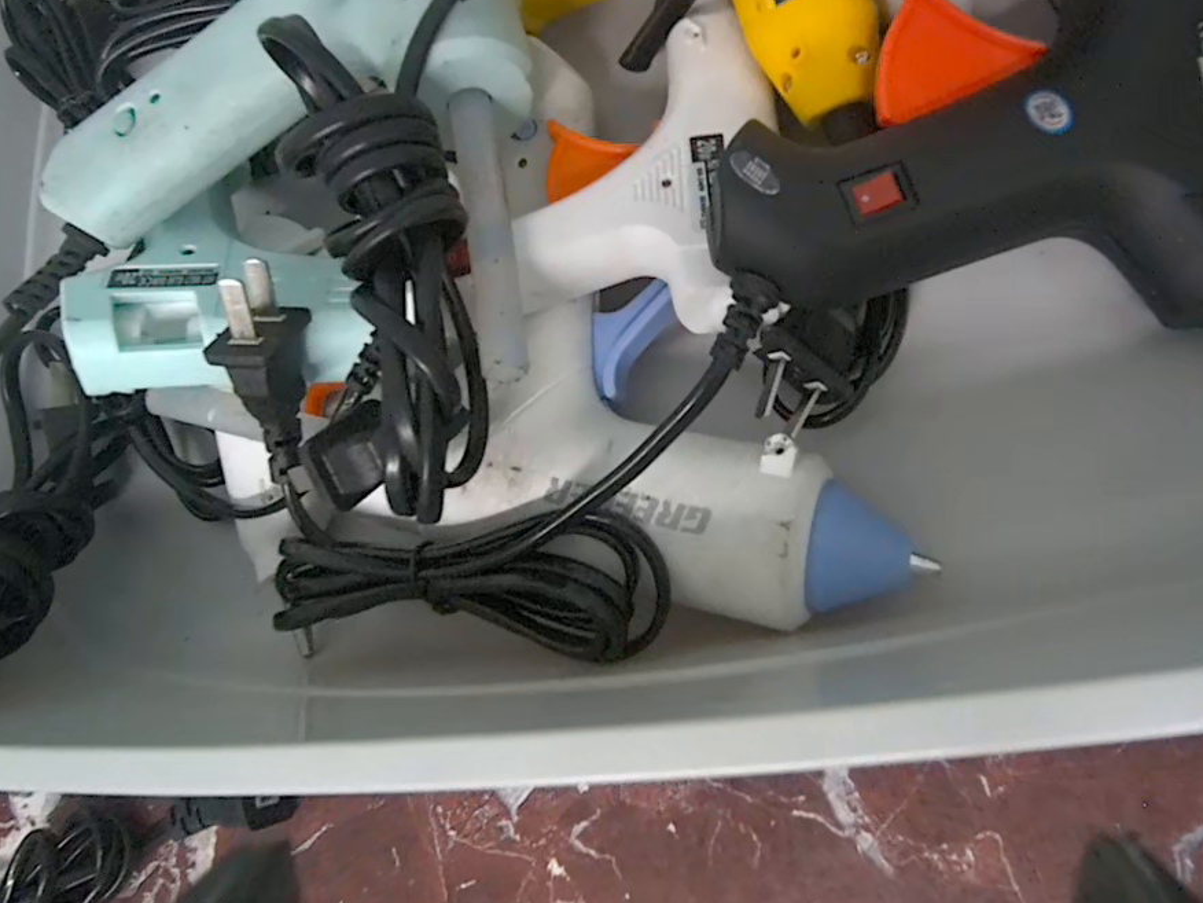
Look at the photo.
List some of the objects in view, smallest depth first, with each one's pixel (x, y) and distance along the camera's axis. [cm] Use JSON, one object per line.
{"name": "white glue gun", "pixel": [745, 531], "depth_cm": 22.3}
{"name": "light blue glue gun", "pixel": [149, 320], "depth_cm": 25.8}

